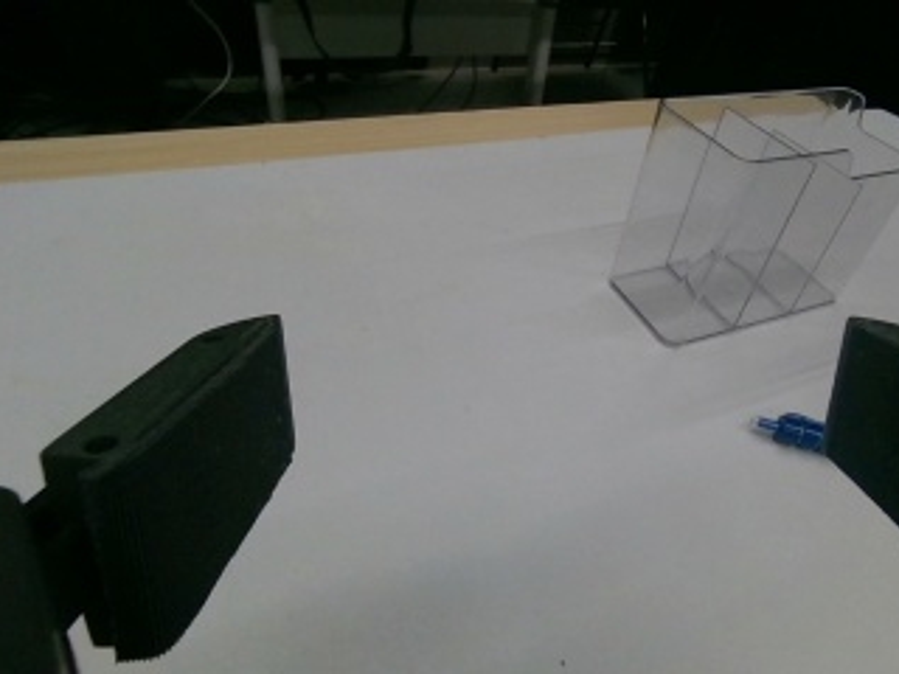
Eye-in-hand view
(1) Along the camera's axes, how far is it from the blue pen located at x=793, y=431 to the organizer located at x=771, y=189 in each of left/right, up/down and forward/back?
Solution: left: 15 mm / up: 102 mm / back: 12 mm
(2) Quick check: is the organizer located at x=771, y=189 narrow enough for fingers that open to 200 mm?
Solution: yes
